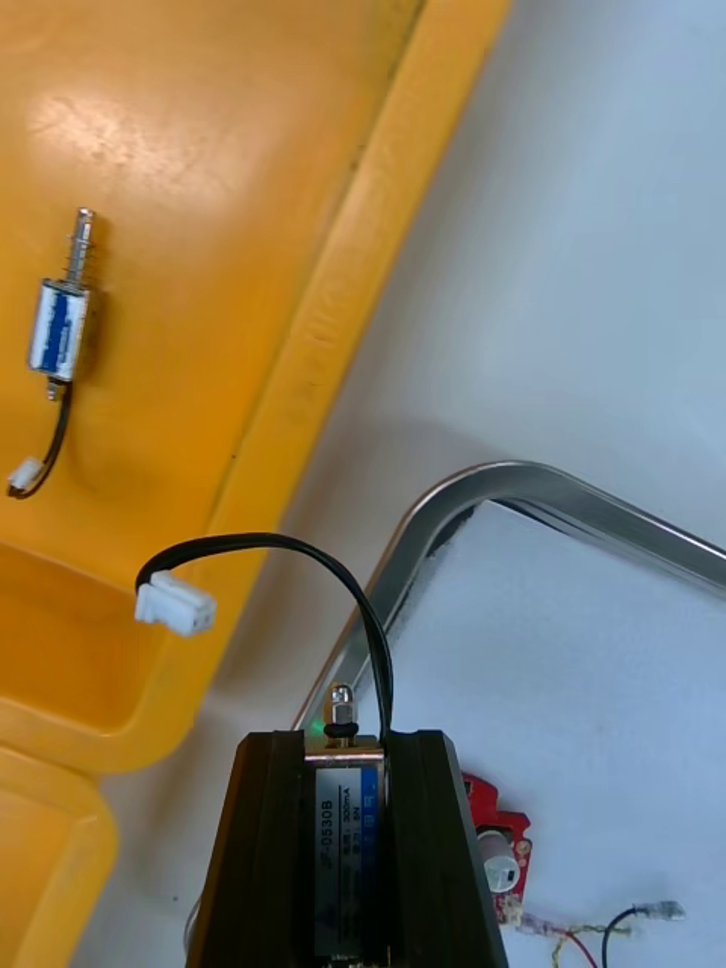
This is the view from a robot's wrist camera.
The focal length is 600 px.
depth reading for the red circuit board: 0.25 m
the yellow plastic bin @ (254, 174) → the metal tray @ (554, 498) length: 0.14 m
